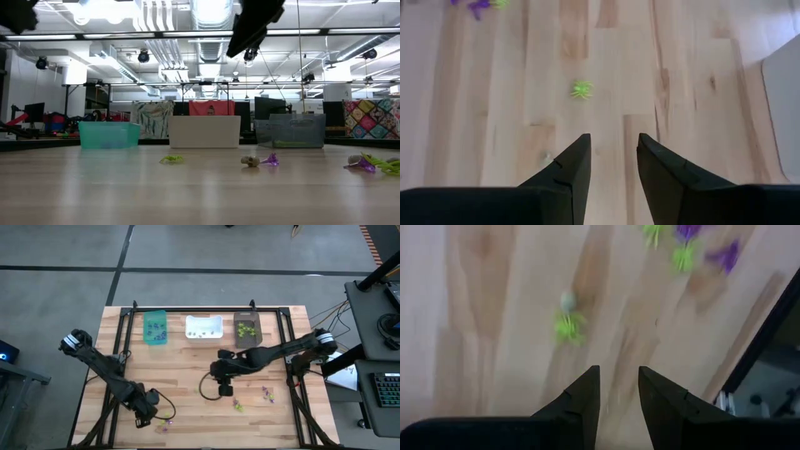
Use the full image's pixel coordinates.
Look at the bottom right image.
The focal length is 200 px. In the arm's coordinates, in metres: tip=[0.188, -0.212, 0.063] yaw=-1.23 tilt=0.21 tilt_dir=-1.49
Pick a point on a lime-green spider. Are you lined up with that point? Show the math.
Lime-green spider: at (567, 325)
Where the gripper would land: (597, 330)
Gap right in the image ≈ -0.025 m
Gap up in the image ≈ 0.007 m
Image right, in the arm's axes = (cos(yaw), sin(yaw)) = (cos(-1.23), sin(-1.23)) = (0.334, -0.942)
Image up, in the arm's axes = (-sin(yaw), cos(yaw)) = (0.942, 0.334)
Move = gap right * image right + gap up * image up = -0.025 * (0.334, -0.942) + 0.007 * (0.942, 0.334) = (-0.002, 0.026) m
Goal = tip + move = (0.188, -0.212) + (-0.002, 0.026) = (0.186, -0.186) m
Distance to move = sqrt((-0.002)^2 + 0.026^2) = 0.026 m
Lined up (within 0.02 m)? 0.026 >= 0.02, so no
